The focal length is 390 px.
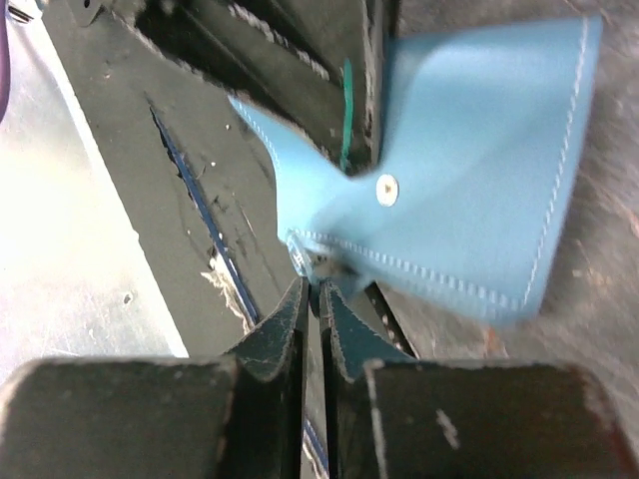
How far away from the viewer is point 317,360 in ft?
0.574

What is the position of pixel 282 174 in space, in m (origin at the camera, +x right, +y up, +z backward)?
(-0.014, 0.027, -0.156)

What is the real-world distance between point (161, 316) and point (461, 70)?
0.198m

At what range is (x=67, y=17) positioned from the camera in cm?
24.4

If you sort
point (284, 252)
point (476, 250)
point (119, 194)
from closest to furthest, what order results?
point (476, 250), point (284, 252), point (119, 194)

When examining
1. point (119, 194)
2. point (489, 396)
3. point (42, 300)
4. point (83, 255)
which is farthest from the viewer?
point (42, 300)

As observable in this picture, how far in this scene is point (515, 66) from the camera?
0.302 ft

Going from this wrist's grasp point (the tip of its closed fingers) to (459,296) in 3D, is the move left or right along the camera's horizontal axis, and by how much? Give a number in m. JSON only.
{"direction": "right", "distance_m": 0.045}

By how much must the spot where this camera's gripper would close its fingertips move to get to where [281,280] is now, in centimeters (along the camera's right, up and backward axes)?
(-1.5, -0.1, -3.1)

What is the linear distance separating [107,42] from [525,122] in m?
0.235

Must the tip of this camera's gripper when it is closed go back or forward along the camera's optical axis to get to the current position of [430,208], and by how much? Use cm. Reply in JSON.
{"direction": "back", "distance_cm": 3.1}

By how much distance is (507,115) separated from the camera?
3.81 inches

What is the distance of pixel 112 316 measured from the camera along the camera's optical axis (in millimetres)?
249

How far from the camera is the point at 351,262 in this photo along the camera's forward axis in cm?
14.1

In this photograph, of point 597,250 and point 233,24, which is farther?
point 597,250

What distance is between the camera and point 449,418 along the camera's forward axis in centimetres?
3.1

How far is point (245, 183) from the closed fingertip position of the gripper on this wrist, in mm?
67

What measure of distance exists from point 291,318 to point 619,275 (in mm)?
100

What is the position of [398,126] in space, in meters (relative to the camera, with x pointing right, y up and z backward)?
(0.024, 0.034, -0.116)

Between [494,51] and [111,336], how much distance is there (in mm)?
261

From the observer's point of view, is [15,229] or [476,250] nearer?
[476,250]

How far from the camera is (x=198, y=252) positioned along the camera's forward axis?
203 mm

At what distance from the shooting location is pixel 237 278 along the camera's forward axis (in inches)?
7.60

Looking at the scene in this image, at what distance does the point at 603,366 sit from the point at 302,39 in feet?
0.432

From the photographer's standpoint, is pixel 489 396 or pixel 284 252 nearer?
pixel 489 396

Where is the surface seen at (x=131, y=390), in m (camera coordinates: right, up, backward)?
(-0.016, -0.012, -0.032)

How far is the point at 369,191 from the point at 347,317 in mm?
48
